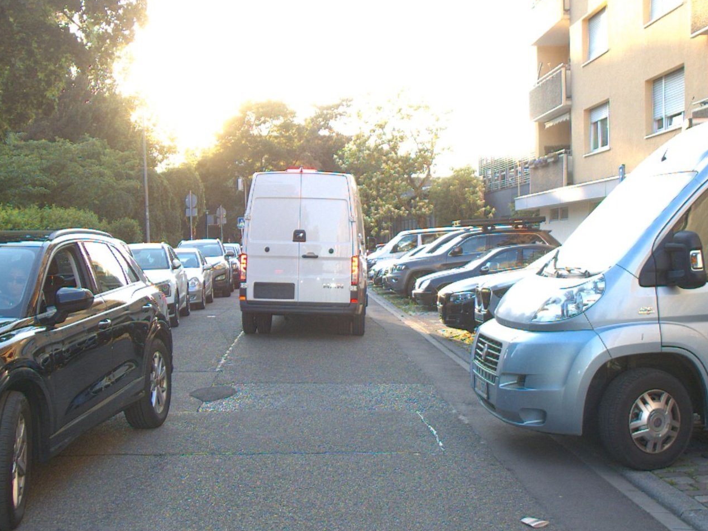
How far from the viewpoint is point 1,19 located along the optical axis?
15.1 m

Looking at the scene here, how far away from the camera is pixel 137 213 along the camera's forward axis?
47470 mm

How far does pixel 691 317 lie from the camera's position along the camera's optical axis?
630 cm

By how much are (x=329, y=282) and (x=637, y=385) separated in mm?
8294

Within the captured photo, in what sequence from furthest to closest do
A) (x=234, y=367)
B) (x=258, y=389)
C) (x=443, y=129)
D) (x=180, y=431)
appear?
(x=443, y=129), (x=234, y=367), (x=258, y=389), (x=180, y=431)

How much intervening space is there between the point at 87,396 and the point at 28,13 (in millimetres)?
10092

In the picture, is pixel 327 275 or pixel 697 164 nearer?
pixel 697 164

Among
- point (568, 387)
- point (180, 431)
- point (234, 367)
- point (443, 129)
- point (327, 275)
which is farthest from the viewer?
point (443, 129)

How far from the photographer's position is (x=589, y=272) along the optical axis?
6.65m

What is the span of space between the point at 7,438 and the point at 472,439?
3.85 m

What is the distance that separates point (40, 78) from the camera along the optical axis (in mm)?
17970

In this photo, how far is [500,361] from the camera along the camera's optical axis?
6.96 metres

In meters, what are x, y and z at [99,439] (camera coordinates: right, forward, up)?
(-1.96, 6.94, -1.28)

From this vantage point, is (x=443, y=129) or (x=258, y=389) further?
(x=443, y=129)

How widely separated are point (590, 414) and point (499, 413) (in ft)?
2.76

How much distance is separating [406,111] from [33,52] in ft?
174

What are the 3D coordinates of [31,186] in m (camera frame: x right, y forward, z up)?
(-12.07, 33.43, 2.79)

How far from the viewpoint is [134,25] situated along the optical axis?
59.4 feet

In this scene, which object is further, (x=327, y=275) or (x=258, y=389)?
(x=327, y=275)

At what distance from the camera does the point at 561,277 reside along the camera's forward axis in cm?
703

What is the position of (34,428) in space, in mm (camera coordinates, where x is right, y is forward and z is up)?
(-1806, 5079, -874)

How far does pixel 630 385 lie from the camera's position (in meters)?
6.24

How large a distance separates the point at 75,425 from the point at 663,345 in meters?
3.91
